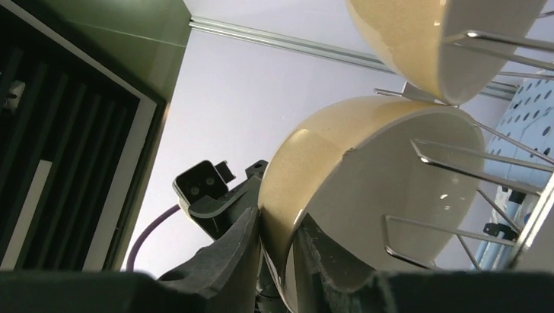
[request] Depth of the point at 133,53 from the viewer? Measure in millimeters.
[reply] 1768
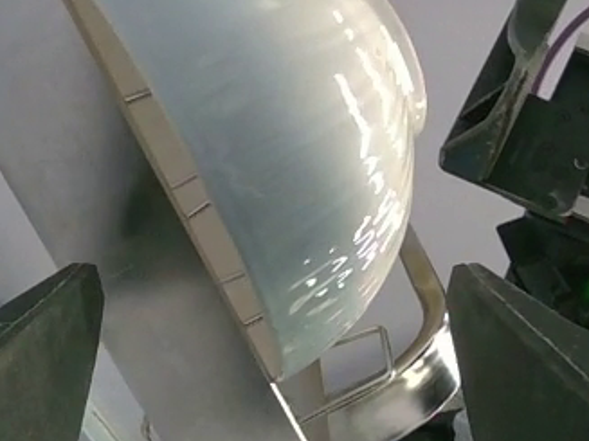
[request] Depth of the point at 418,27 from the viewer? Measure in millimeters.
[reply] 739
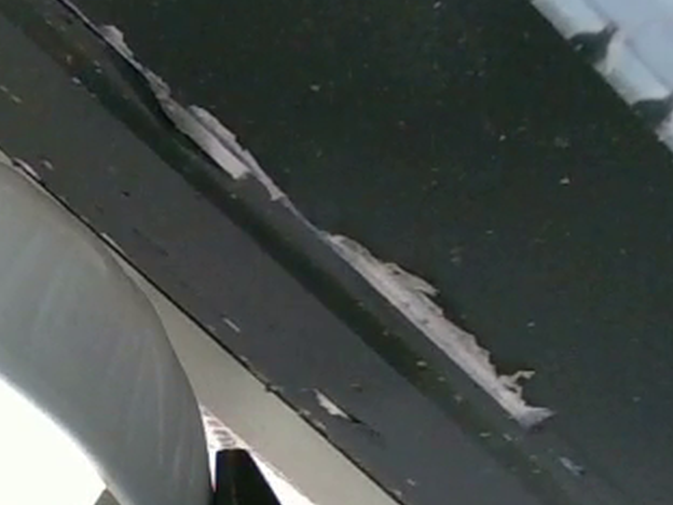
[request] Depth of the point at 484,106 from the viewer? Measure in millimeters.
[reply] 125
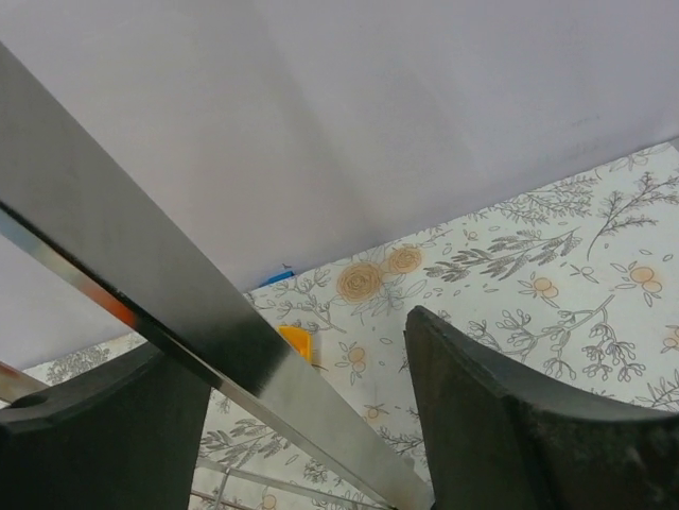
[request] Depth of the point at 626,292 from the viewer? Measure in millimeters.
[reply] 298
